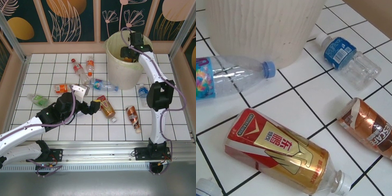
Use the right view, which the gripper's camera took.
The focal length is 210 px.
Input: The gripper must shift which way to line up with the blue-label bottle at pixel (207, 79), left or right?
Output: left
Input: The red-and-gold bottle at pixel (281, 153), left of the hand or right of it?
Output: left
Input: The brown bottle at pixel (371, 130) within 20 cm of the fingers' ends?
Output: No.
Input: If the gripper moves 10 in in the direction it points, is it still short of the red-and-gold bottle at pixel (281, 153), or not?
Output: No.
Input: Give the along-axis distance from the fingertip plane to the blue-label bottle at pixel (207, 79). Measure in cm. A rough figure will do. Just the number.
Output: 22
